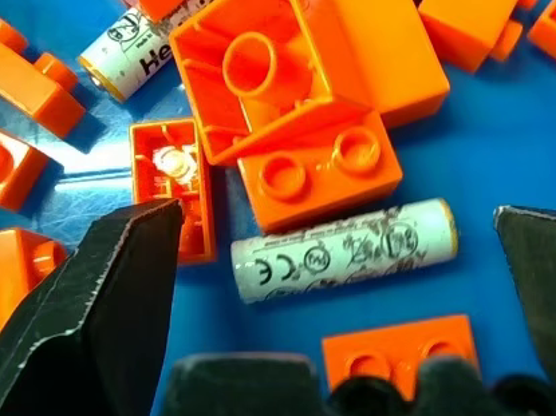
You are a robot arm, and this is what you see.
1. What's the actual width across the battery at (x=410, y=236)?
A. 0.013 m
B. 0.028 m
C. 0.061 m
A.
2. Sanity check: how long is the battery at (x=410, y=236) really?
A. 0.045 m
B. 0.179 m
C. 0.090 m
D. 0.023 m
A.
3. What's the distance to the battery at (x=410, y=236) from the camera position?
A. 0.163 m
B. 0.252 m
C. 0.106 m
C.
